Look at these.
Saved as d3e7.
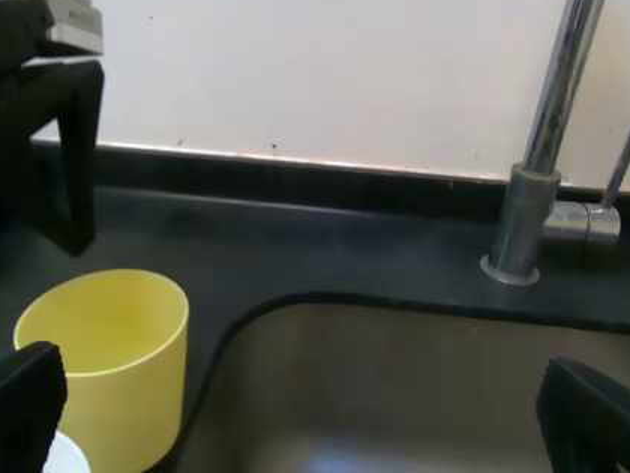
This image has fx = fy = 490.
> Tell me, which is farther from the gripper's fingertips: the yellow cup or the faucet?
The faucet
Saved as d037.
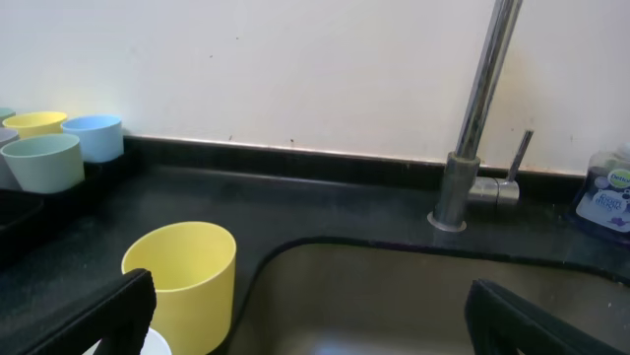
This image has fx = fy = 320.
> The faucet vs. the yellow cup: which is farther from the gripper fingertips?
The faucet
